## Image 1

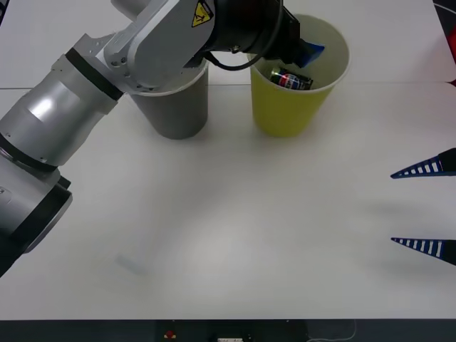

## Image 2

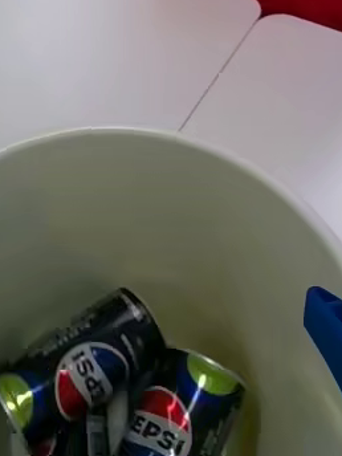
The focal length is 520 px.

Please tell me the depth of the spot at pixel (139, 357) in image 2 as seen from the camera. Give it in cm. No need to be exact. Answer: 32
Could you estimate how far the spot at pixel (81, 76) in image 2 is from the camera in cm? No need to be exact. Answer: 57
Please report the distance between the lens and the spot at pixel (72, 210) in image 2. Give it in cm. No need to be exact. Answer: 28
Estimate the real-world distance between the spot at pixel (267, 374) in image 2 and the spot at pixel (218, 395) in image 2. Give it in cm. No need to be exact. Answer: 3
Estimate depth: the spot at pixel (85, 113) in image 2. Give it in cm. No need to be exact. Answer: 54
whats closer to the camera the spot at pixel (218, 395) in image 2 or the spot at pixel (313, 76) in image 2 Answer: spot at pixel (218, 395) in image 2
